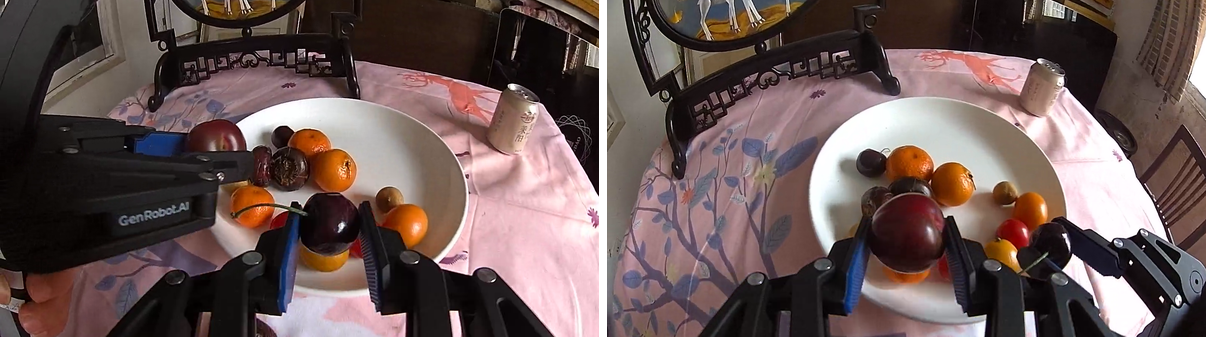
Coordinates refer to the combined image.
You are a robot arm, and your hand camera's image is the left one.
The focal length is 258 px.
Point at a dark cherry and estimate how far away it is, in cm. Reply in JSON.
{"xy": [329, 222], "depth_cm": 11.0}
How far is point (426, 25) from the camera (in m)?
0.917
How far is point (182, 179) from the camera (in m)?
0.072
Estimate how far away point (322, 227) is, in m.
0.110
